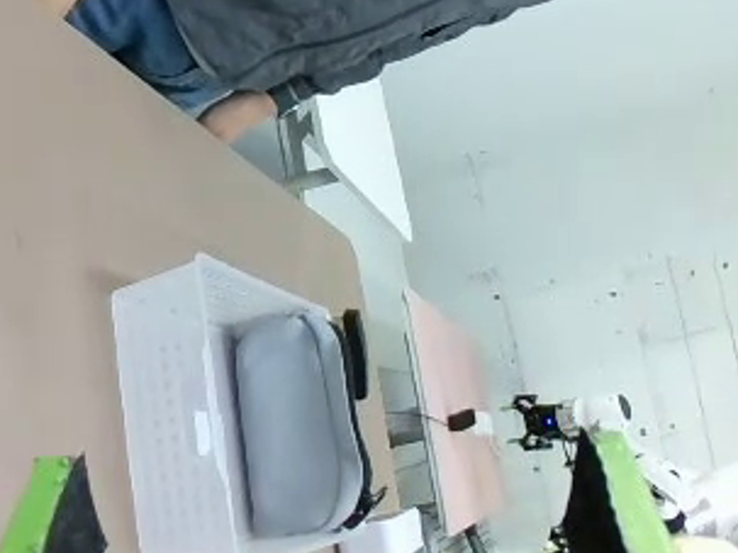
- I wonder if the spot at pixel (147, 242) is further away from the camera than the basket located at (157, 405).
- yes
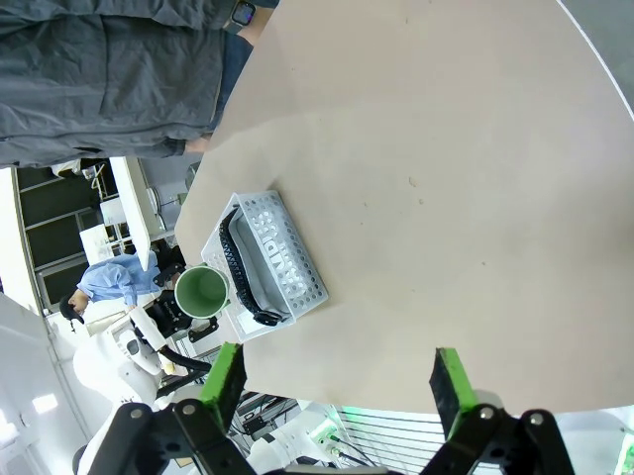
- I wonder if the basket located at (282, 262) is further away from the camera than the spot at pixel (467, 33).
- yes
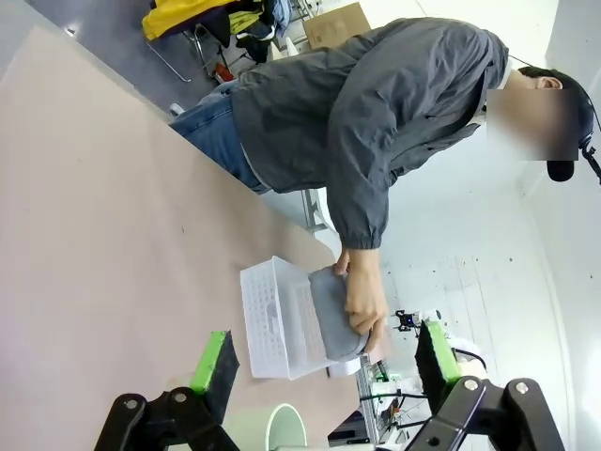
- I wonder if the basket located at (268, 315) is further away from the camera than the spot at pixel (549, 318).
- no
